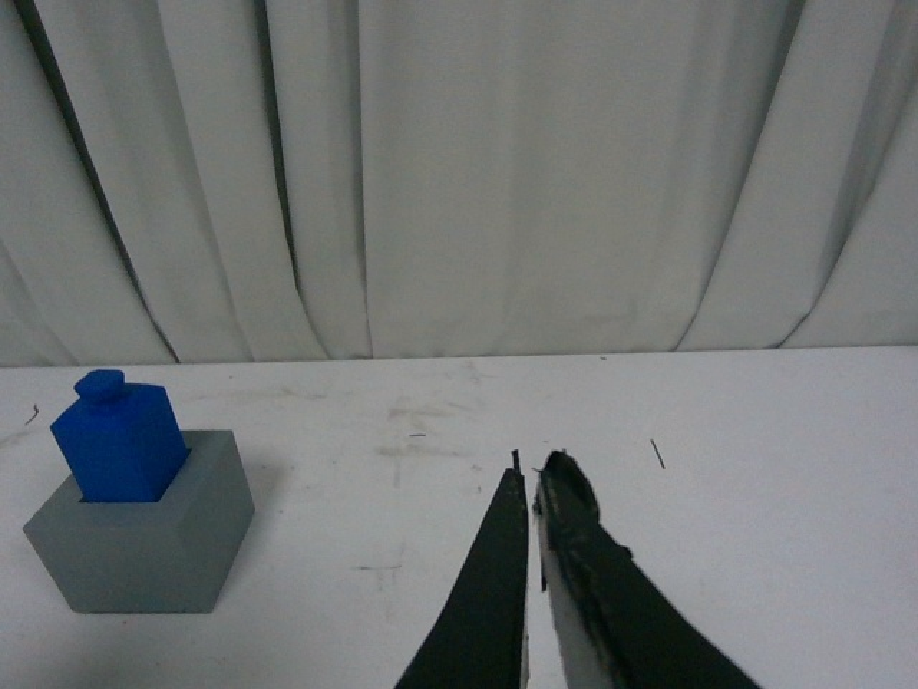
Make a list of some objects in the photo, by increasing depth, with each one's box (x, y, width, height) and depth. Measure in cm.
1. blue block with knob: [52, 369, 136, 133], 31.4 cm
2. gray block: [24, 431, 230, 182], 33.3 cm
3. white curtain: [0, 0, 918, 365], 49.0 cm

